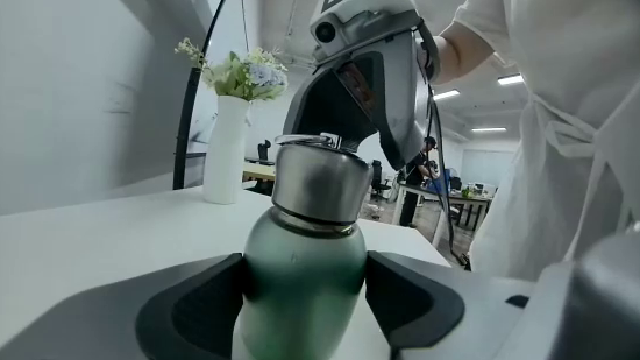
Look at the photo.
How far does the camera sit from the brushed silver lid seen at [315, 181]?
That's 88 mm.
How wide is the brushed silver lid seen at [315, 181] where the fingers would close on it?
My estimate is 52 mm.
